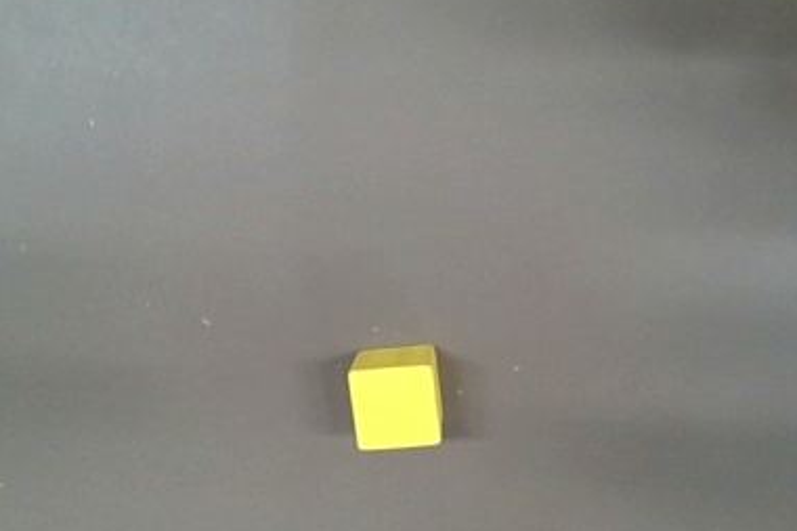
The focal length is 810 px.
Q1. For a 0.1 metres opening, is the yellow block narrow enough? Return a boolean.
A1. True

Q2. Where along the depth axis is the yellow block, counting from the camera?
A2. 0.469 metres

